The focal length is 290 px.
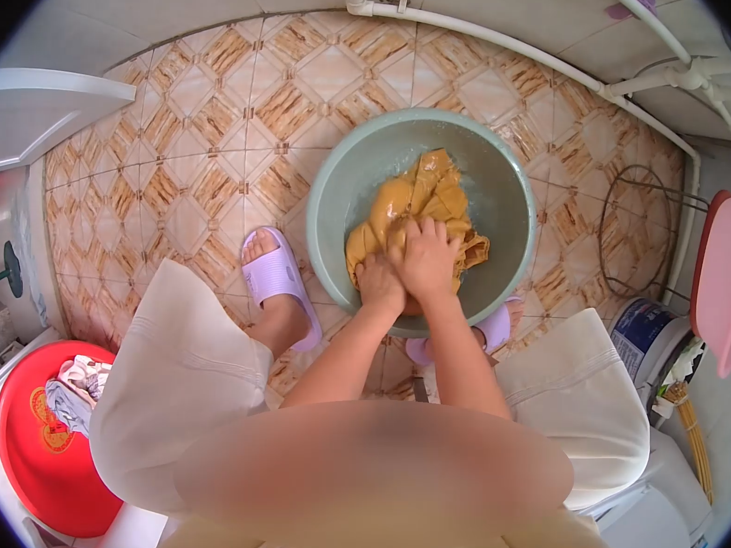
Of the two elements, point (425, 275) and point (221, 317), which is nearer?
point (221, 317)

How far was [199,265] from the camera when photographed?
1.830 ft

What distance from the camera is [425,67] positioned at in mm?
414

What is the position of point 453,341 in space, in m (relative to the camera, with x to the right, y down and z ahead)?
(0.110, 0.085, 0.341)

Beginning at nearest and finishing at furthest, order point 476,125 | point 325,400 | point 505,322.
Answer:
1. point 325,400
2. point 476,125
3. point 505,322

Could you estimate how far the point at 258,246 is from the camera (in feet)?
1.667

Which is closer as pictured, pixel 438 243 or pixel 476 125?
pixel 476 125

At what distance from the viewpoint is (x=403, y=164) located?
18.46 inches

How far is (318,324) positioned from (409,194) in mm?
311

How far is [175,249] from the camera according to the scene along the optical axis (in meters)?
0.544

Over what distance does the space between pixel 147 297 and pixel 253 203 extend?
330 millimetres

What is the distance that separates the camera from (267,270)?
0.494 metres

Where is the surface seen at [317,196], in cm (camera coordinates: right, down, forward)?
(-6.6, -10.7, 38.1)

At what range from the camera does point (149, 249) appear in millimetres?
546

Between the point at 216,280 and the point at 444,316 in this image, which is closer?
the point at 444,316

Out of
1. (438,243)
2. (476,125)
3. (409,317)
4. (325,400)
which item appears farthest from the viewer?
(409,317)

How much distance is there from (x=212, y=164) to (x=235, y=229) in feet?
0.482

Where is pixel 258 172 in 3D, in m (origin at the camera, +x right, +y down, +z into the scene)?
(-0.202, -0.193, 0.491)

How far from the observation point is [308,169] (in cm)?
49.2

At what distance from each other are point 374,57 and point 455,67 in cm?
15.0

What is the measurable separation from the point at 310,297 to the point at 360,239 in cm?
17.3

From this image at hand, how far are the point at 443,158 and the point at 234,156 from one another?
1.277ft

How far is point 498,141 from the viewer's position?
348 millimetres
